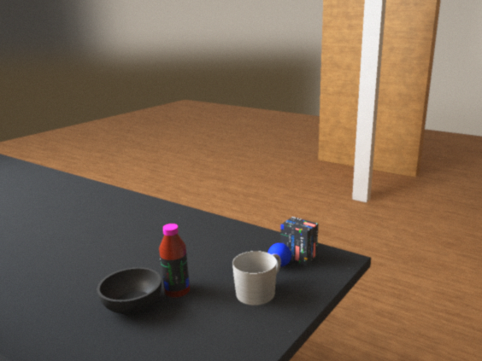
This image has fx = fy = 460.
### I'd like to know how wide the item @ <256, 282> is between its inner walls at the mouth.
0.09 m

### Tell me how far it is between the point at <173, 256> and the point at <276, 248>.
0.25 m

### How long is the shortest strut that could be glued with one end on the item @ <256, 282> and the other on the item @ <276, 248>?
0.03 m

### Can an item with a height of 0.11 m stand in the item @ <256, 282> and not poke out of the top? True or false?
false

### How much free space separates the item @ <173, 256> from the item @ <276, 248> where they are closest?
0.20 m

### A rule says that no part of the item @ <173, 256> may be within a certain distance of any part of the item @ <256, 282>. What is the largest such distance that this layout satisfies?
0.10 m

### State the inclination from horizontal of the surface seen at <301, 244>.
90 deg

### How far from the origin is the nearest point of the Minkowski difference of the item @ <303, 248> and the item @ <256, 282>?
0.08 m

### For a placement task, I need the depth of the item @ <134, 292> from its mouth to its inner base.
0.05 m

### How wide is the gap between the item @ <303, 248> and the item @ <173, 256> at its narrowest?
0.24 m

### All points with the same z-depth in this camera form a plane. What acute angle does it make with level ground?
70 deg

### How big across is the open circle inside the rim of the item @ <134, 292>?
0.12 m

